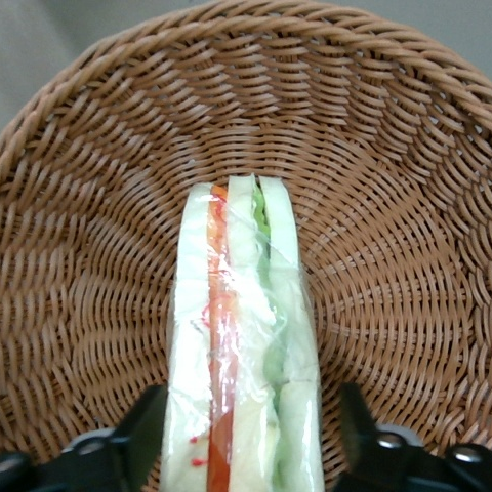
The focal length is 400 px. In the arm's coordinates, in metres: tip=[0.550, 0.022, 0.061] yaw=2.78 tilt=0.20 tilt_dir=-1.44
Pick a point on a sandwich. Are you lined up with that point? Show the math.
Sandwich: pixel (240, 338)
Spot straight below the gripper: (249, 379)
Offset right in the image ≈ 0.004 m
Offset up in the image ≈ 0.024 m
Image right, in the arm's axes = (cos(yaw), sin(yaw)) = (cos(2.78), sin(2.78)) = (-0.935, 0.354)
Image up, in the arm's axes = (-sin(yaw), cos(yaw)) = (-0.354, -0.935)
Move = offset right × image right + offset up × image up = 0.004 × (-0.935, 0.354) + 0.024 × (-0.354, -0.935) = (-0.012, -0.021) m
Goal = tip + move = (0.550, 0.022) + (-0.012, -0.021) = (0.538, 0.001) m
Length of the move = √((-0.012)² + (-0.021)²) = 0.024 m
Lined up (within 0.02 m)? 0.024 ≥ 0.02, so no
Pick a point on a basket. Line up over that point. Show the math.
Basket: pixel (440, 256)
Spot straight below the gripper: (249, 379)
Offset right in the image ≈ 0.093 m
Offset up in the image ≈ 0.049 m
Image right, in the arm's axes = (cos(yaw), sin(yaw)) = (cos(2.78), sin(2.78)) = (-0.935, 0.354)
Image up, in the arm's axes = (-sin(yaw), cos(yaw)) = (-0.354, -0.935)
Move = offset right × image right + offset up × image up = 0.093 × (-0.935, 0.354) + 0.049 × (-0.354, -0.935) = (-0.104, -0.013) m
Goal = tip + move = (0.550, 0.022) + (-0.104, -0.013) = (0.446, 0.009) m
Length of the move = √((-0.104)² + (-0.013)²) = 0.105 m
Lined up before moving (within 0.02 m)? 0.105 ≥ 0.02, so no
